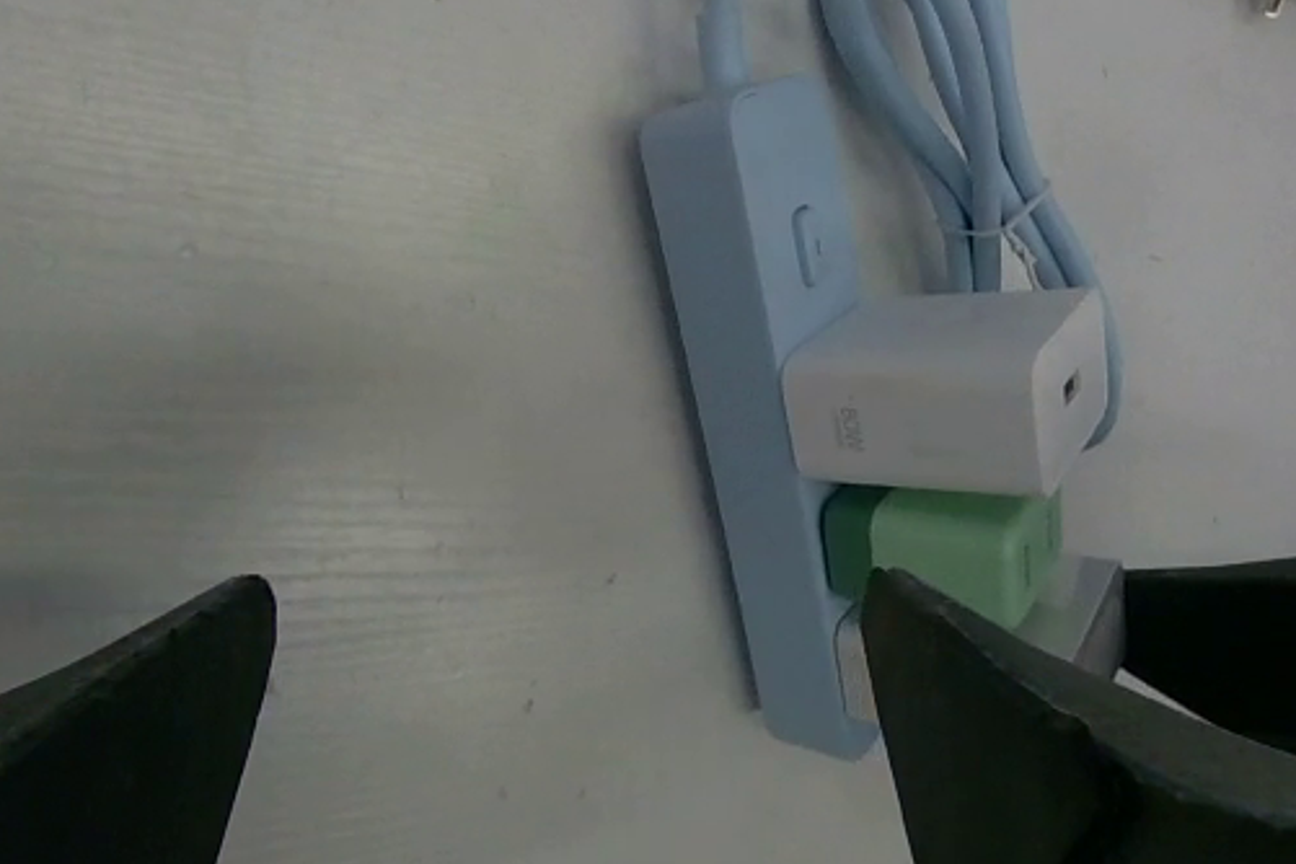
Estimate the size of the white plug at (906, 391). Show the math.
True size ≈ 7.5 cm
Edge pixels: (785, 391), (1108, 391)
Size in pixels = 1108 − 785 = 323 px
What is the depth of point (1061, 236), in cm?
27.8
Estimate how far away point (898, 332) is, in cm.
22.2
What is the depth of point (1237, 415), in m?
0.46
